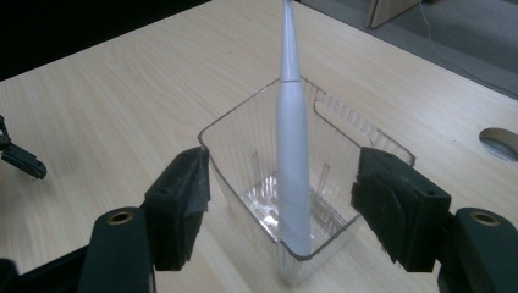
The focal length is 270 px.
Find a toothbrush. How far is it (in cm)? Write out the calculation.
Pixel: (292, 119)
Endpoints: (277, 128), (307, 127)
Span in pixels = sqrt((307 - 277)^2 + (128 - 127)^2) = 30 px
Real span: about 2.2 cm
Distance = focal length * real span / span in pixels = 270 * 2.2 / 30 = 19.8 cm
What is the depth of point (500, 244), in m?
0.054
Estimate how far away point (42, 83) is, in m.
0.401
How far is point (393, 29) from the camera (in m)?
1.637
